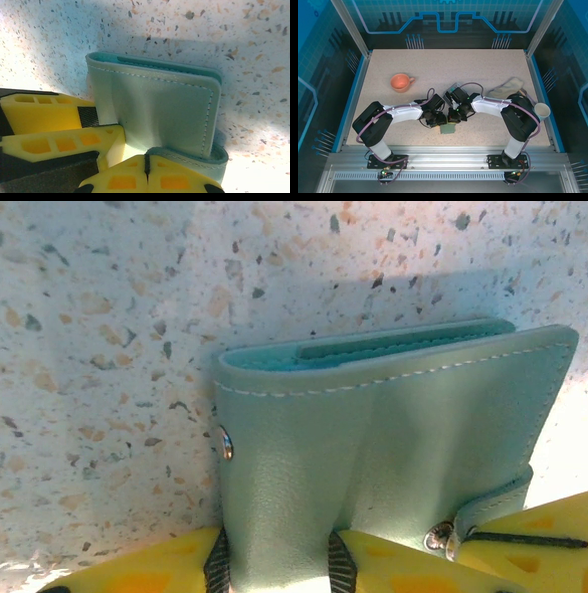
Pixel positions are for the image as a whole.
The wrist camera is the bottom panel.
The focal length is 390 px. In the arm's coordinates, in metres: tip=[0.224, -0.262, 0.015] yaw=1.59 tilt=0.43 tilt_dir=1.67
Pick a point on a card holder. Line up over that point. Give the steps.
Card holder: at (385, 437)
Spot straight below the gripper: (281, 547)
Gap right in the image: about 0.018 m
Gap up in the image: about 0.032 m
Image right, in the arm's axes = (cos(yaw), sin(yaw)) = (cos(1.59), sin(1.59)) = (-0.019, 1.000)
Image up, in the arm's axes = (-sin(yaw), cos(yaw)) = (-1.000, -0.019)
Move = gap right * image right + gap up * image up = 0.018 * (-0.019, 1.000) + 0.032 * (-1.000, -0.019) = (-0.032, 0.017) m
Goal = tip + move = (0.224, -0.262) + (-0.032, 0.017) = (0.192, -0.245) m
Distance to move = sqrt((-0.032)^2 + 0.017^2) = 0.036 m
Lined up already (within 0.02 m)? 0.036 >= 0.02, so no
